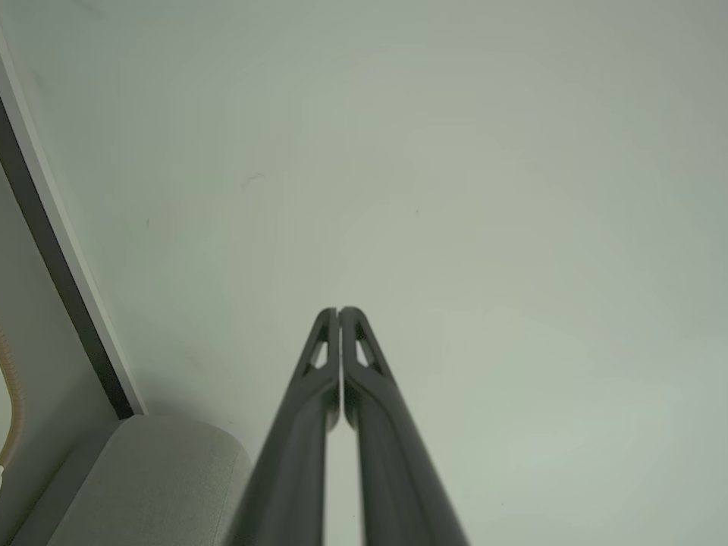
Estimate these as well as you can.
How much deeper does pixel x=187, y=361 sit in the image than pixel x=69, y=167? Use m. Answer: 0.20 m.
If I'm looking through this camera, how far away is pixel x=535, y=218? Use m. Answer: 0.59 m.
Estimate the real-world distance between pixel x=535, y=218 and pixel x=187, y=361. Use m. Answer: 0.68 m.
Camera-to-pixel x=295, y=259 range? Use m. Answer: 0.61 m.
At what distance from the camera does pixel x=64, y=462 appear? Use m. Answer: 0.60 m.
